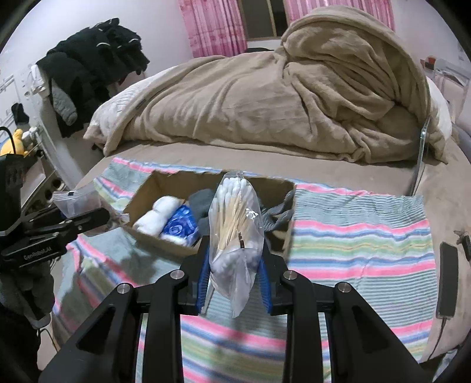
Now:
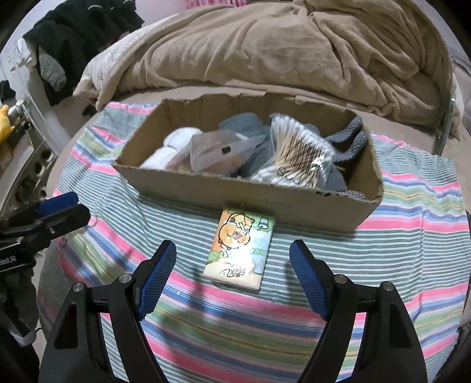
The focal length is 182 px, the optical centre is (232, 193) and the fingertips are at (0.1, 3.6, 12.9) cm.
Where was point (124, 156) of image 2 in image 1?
[125, 213]
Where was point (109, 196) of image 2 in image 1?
[114, 241]
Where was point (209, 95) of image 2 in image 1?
[183, 172]
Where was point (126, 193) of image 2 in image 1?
[126, 240]
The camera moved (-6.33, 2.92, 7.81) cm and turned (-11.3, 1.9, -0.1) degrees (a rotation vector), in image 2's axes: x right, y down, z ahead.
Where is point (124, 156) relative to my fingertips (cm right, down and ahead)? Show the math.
Match in image 1: (125, 213)
Lens distortion: too large to triangulate
Depth ~ 17.9 cm
Right of the camera ~ -12.4 cm
Down from the camera ~ -4.2 cm
From the fingertips = (right, down, depth) - fingertips = (-12.4, -4.2, 17.9) - (0.1, 3.6, 12.9) = (-12.5, -7.8, 5.0) cm
Between the fingers? no
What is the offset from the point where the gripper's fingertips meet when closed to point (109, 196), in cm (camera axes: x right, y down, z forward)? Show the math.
Match in image 1: (114, 241)
Lens distortion: too large to triangulate
Depth ~ 20.9 cm
Right of the camera ~ -17.1 cm
Down from the camera ~ 0.5 cm
From the fingertips = (right, down, depth) - fingertips = (-17.1, 0.5, 20.9) - (0.1, 3.6, 12.9) = (-17.2, -3.1, 8.0) cm
Between the fingers? no
